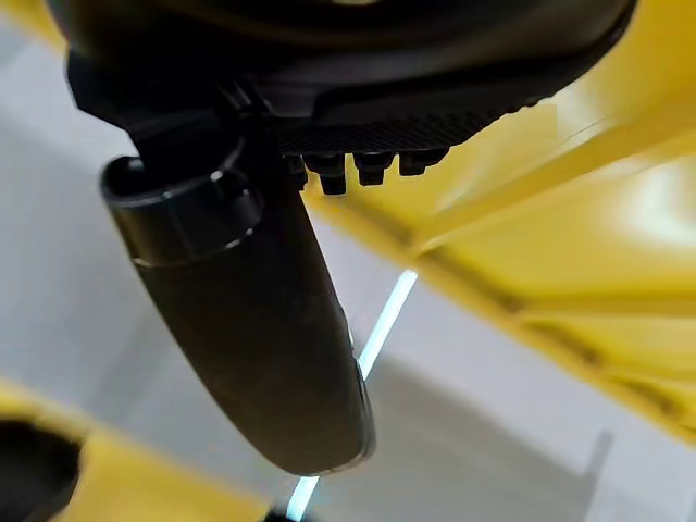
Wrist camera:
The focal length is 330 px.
**Question:** Distance from camera: which is greater, point (459,92) or point (313,299)?
**Answer:** Point (313,299)

**Question:** Depth estimate for point (306,322), please.
**Answer:** 3.0 inches

**Question:** Guess how far point (303,151) is from the lens.
**Answer:** 2.9 inches

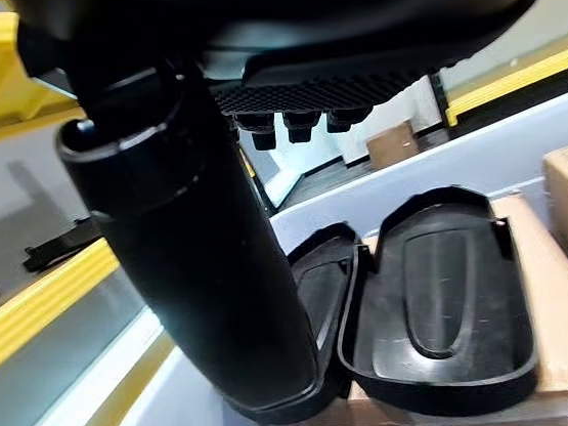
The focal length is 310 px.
**Question:** Distance from camera: which is greater, point (227,339) or point (74,110)?
**Answer:** Point (74,110)

**Question:** Depth estimate for point (254,402), please.
**Answer:** 3.6 inches

**Question:** Guess how far point (251,374) is from the lens.
**Answer:** 3.3 inches

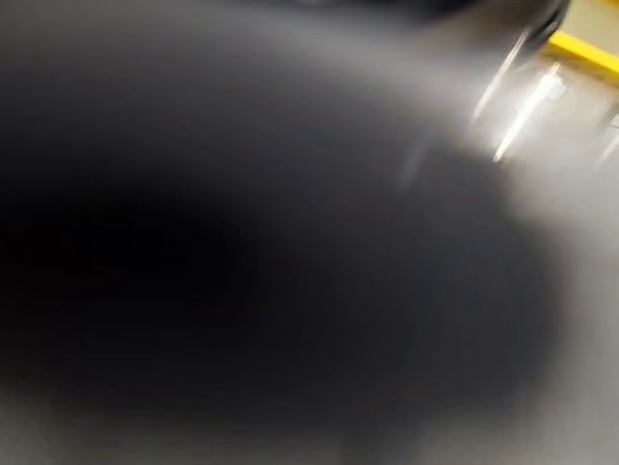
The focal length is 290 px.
**Question:** Depth estimate for point (236,186), please.
**Answer:** 3.1 inches

**Question:** Guess how far point (161,143) is from the lens.
**Answer:** 3.2 inches

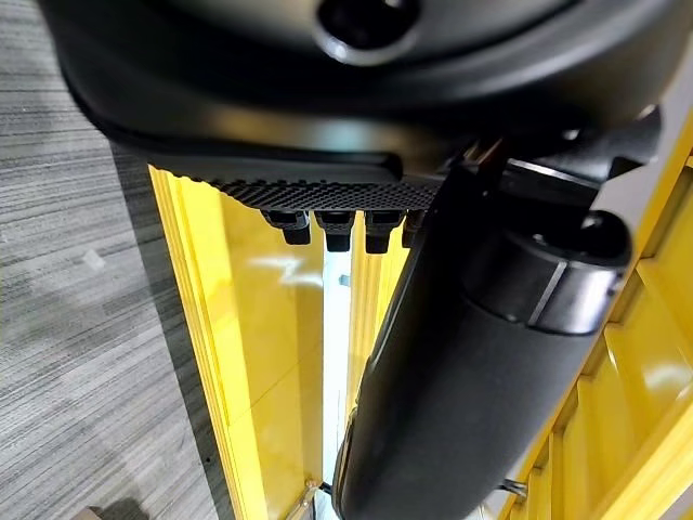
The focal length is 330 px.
**Question:** Depth estimate for point (416,367), please.
**Answer:** 2.4 inches

**Question:** Guess how far point (30,255) is from the lens.
**Answer:** 20.6 inches

